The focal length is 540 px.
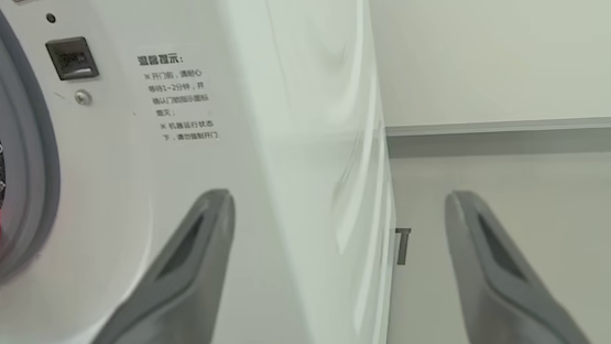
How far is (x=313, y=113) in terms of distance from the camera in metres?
0.360

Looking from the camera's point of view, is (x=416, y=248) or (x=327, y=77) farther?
(x=416, y=248)

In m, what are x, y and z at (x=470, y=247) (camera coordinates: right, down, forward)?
(0.029, 0.013, 0.096)

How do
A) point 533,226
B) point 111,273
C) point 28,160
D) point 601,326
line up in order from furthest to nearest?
point 533,226 > point 601,326 > point 111,273 > point 28,160

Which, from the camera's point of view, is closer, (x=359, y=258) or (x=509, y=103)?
(x=359, y=258)

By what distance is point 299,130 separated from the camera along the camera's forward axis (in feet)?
1.068

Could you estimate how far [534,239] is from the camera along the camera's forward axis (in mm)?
768

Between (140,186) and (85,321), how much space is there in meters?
0.154

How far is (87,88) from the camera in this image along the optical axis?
11.12 inches

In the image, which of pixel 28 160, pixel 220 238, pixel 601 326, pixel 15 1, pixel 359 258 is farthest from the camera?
pixel 601 326

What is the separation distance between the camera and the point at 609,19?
30.79 inches

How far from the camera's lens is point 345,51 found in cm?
49.0

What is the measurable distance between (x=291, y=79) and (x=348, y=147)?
0.170 m

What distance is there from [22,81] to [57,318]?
19.0cm

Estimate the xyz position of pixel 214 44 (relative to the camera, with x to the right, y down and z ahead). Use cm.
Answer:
(-4.1, -5.6, 23.9)

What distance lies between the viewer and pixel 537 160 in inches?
36.46

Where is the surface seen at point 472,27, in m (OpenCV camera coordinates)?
(0.252, -0.222, 0.825)

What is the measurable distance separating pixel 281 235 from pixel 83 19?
144mm

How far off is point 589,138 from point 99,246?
34.56 inches

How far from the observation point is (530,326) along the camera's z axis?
7.7cm

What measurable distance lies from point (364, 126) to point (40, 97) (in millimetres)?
347

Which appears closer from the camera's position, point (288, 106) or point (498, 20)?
point (288, 106)

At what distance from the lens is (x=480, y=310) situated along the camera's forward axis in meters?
0.088
